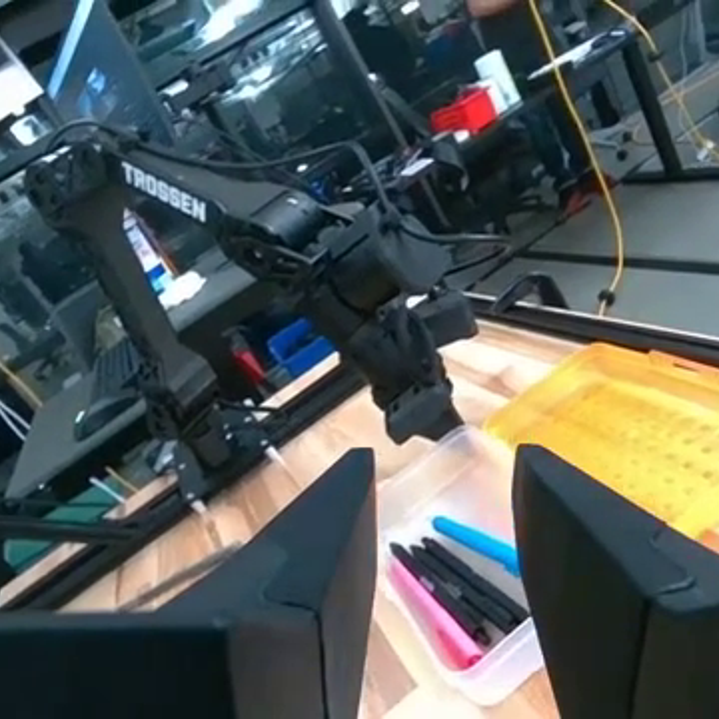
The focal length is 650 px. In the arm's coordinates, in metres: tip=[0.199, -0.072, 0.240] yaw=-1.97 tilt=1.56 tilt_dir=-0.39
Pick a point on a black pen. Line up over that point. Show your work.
Black pen: pixel (436, 548)
Going straight down, the gripper lands: below the picture
Offset right in the picture ≈ -0.102 m
Offset up in the picture ≈ 0.300 m
Picture right, in the arm's axes = (cos(yaw), sin(yaw)) = (cos(-1.97), sin(-1.97)) = (-0.389, -0.921)
Picture up, in the arm's axes = (-sin(yaw), cos(yaw)) = (0.921, -0.389)
Move = offset right × picture right + offset up × picture up = -0.102 × (-0.389, -0.921) + 0.300 × (0.921, -0.389) = (0.316, -0.023) m
New position = tip + move = (0.199, -0.072) + (0.316, -0.023) = (0.515, -0.095) m
Distance to move = √(0.316² + (-0.023)²) = 0.317 m
Lined up before the move (within 0.02 m)? 0.317 ≥ 0.02, so no
